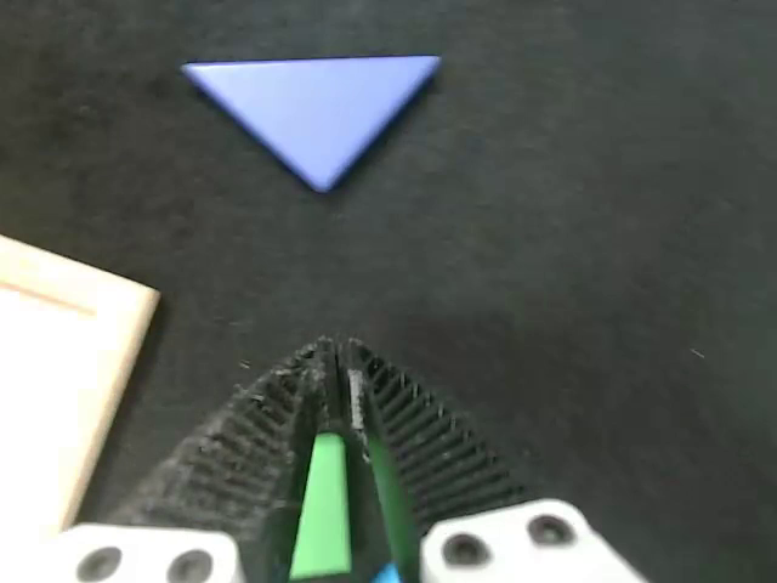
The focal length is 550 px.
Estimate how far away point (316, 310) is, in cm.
15.6
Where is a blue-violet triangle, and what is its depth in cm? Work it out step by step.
Position in the image: (318, 102)
Opposite edges: (310, 60), (314, 190)
Span in pixels = √((314 − 310)² + (190 − 60)²) = 130 px
True span ≈ 3.4 cm
Distance = focal length × true span ÷ span in pixels = 550 × 3.4 ÷ 130 = 14.4 cm
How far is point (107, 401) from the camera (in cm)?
14.5
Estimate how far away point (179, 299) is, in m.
0.15
